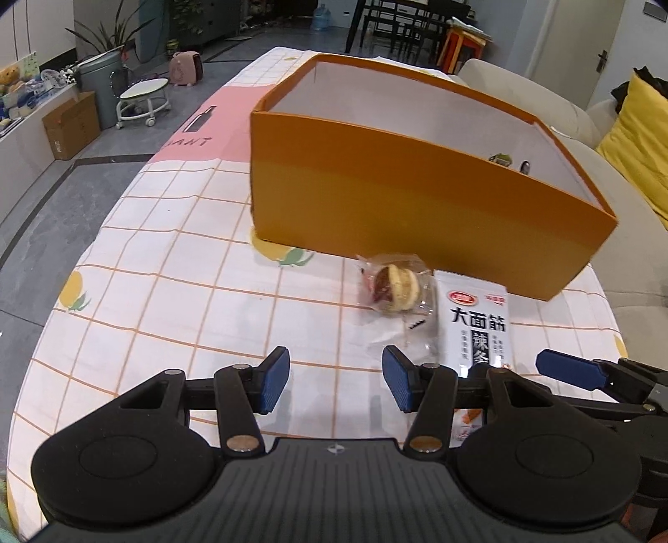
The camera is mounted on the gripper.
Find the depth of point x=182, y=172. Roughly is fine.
The camera is 30 cm from point x=182, y=172.

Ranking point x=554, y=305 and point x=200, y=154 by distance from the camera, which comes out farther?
Point x=200, y=154 lies farther out.

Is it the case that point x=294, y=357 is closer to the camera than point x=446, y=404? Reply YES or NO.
NO

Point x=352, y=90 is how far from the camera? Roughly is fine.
Depth: 33 cm.

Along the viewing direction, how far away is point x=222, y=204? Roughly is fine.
Roughly 28 cm from the viewpoint.

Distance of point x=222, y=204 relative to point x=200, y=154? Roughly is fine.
It's about 11 cm.

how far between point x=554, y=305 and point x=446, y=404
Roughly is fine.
~26 cm

